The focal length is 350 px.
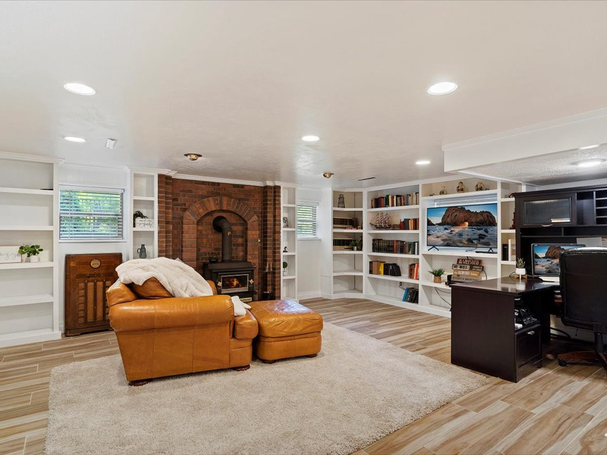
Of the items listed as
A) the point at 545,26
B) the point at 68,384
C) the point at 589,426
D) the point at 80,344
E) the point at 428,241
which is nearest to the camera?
the point at 545,26

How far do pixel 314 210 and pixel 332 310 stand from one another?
2162 millimetres

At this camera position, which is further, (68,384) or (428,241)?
(428,241)

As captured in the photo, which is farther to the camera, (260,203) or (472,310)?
(260,203)

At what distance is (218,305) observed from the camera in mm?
3058

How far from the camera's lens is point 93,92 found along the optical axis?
7.35ft

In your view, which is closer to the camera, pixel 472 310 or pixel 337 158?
pixel 472 310

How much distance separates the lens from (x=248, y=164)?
457 centimetres

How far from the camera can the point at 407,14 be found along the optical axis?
1.46 meters

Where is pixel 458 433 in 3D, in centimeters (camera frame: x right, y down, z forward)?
(100, 134, 231)

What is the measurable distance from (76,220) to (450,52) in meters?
4.83

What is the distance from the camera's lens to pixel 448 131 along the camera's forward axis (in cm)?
312

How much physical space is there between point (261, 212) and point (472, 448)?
15.6ft

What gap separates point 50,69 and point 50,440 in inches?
86.9

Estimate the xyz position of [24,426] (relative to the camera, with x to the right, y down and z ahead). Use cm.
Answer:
(-189, 134, 231)

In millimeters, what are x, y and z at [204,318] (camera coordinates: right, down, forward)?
(-864, 792, 3008)

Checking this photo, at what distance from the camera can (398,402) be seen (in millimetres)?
2689

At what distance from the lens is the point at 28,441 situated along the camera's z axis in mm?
2130

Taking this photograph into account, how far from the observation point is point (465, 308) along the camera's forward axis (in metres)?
3.47

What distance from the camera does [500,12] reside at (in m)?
1.46

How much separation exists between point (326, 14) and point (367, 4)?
17 cm

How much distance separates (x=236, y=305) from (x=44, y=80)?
2362 millimetres

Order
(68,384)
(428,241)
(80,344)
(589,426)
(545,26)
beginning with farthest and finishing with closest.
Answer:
(428,241) → (80,344) → (68,384) → (589,426) → (545,26)
